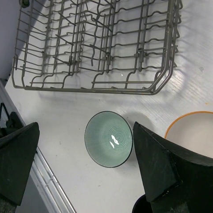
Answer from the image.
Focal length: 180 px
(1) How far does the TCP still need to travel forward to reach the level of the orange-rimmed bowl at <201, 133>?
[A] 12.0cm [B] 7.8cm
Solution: [B] 7.8cm
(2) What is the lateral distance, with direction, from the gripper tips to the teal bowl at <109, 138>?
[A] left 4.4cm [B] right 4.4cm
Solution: [B] right 4.4cm
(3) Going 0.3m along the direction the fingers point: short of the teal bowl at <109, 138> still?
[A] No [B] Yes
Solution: [A] No
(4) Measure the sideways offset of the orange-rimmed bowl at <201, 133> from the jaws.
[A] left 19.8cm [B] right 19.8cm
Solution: [B] right 19.8cm
